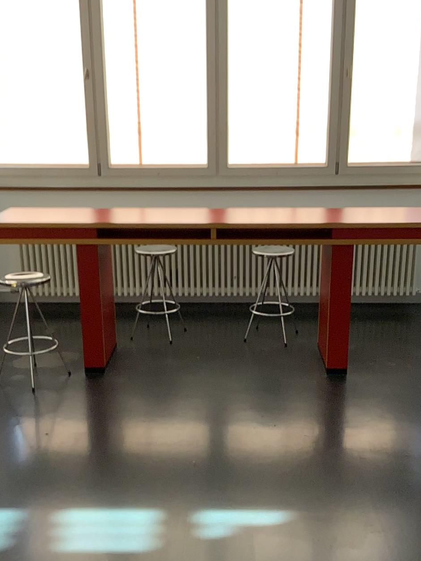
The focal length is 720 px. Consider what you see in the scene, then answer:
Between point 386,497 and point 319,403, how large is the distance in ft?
3.09

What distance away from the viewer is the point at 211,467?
3114 millimetres

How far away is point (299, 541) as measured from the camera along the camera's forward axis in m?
2.58

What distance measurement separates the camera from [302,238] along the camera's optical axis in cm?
399

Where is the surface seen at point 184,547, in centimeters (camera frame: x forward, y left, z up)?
(254, 9, -96)

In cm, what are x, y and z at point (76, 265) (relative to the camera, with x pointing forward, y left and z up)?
(408, 76, 8)

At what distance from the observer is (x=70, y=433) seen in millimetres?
3421

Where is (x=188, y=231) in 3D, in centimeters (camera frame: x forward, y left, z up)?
(398, 12, 27)

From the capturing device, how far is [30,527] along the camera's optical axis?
8.75 feet

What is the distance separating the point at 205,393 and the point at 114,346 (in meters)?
0.94

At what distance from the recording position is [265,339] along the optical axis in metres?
4.73

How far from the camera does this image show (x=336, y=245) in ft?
13.1

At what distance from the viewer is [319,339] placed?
13.5 ft

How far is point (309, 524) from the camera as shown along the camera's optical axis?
2680mm
